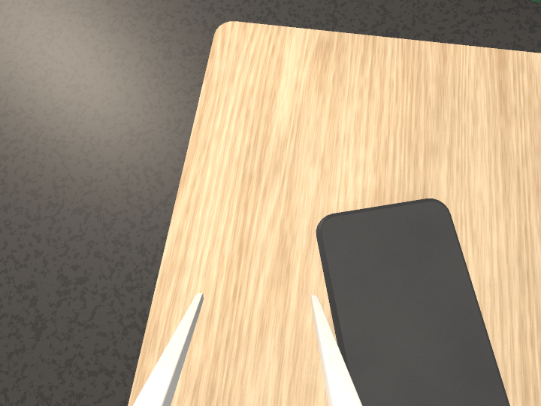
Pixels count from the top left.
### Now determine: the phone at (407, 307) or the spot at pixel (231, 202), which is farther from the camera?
Checking the phone at (407, 307) against the spot at pixel (231, 202), the farther from the camera turns out to be the spot at pixel (231, 202).

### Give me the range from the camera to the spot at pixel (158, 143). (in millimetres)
Measured from the camera, the spot at pixel (158, 143) is 163 mm away.

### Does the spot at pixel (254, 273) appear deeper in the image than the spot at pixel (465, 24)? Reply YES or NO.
NO

